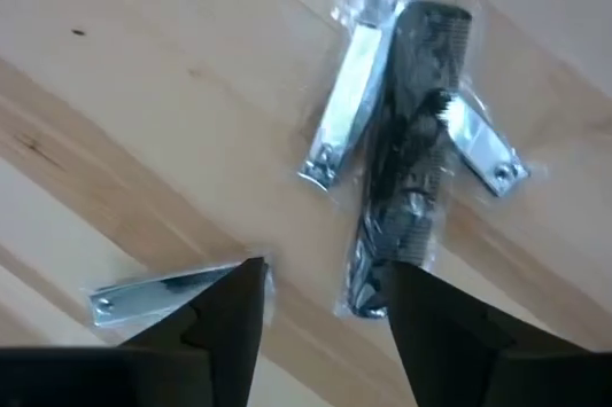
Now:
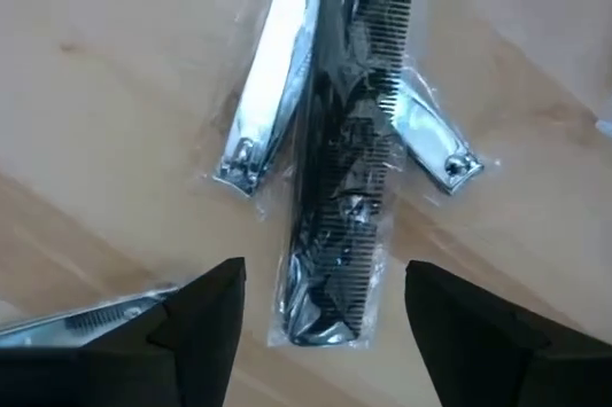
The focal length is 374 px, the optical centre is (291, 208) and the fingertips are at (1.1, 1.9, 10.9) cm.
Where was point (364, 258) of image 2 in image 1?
[418, 247]
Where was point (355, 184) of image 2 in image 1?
[414, 183]
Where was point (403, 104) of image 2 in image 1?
[460, 118]
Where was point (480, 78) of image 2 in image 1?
[533, 96]
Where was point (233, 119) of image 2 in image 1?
[317, 130]
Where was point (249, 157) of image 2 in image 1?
[328, 159]
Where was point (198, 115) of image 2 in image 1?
[288, 124]
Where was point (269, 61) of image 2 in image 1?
[348, 83]
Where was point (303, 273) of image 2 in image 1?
[366, 255]
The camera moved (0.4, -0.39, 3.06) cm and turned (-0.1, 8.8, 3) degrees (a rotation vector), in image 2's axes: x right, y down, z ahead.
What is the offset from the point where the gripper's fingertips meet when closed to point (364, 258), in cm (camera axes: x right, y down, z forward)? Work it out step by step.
Match in image 1: (418, 247)
Lens distortion: small
With the camera's turn undone = (418, 247) rotated by (0.1, -8.8, -3) degrees = (358, 240)
Shift in y = 240 - 258 = -18 px
Pixels from centre = 240 - 208 = 32 px
Depth = (focal length × move down - pixels from centre × move ahead) / shift = (374 × (-0.39) - 32 × 3.06) / (-18) = (-145.86 - 97.92) / (-18) = -243.78 / (-18) = 13.5 cm
Right of the camera = (x - centre x) × depth / focal length = (364 - 291) × 13.5 / 374 = 2.6 cm
Down from the camera = (y - centre y) × depth / focal length = (258 - 208) × 13.5 / 374 = 1.8 cm
From the fingertips = (right, down, depth) - fingertips = (2.6, 1.8, 13.5) - (1.1, 1.9, 10.9) = (1.5, -0.1, 2.6) cm
If I closed now, would that point be between the fingertips? no
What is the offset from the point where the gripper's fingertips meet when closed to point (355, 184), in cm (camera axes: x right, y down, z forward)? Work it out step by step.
Match in image 1: (414, 183)
Lens distortion: small
With the camera's turn undone = (414, 183) rotated by (0.1, -8.8, -3) degrees = (352, 179)
Shift in y = 179 - 184 = -5 px, too small to triangulate
Depth ≈ 11.9 cm
Right of the camera = (x - centre x) × depth / focal length = (355 - 291) × 11.9 / 374 = 2.0 cm
Down from the camera = (y - centre y) × depth / focal length = (184 - 208) × 11.9 / 374 = -0.8 cm
From the fingertips = (right, down, depth) - fingertips = (2.0, -0.8, 11.9) - (1.1, 1.9, 10.9) = (0.9, -2.7, 1.0) cm
If I closed now, would that point be between the fingertips? no
